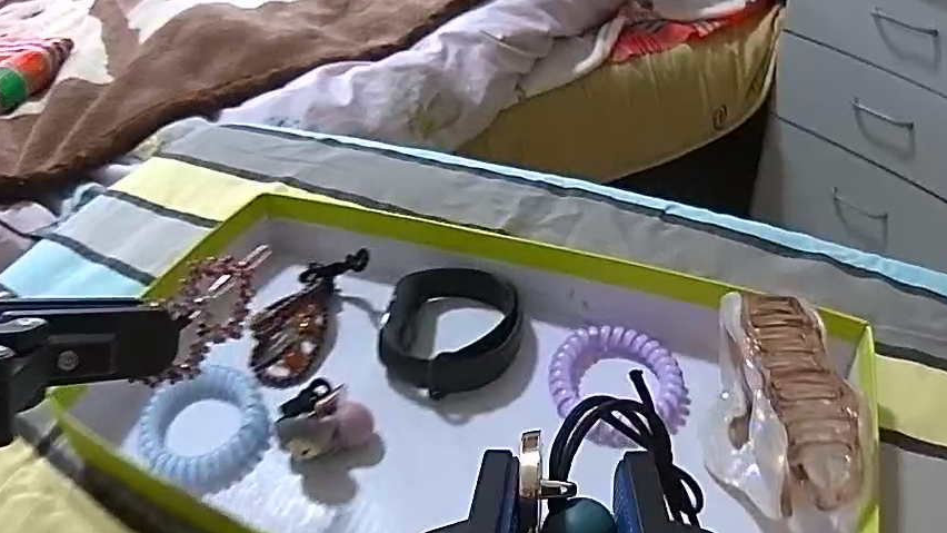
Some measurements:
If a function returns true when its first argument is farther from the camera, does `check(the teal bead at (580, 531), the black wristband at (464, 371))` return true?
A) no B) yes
A)
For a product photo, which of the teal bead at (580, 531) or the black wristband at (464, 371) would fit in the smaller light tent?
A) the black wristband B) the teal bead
B)
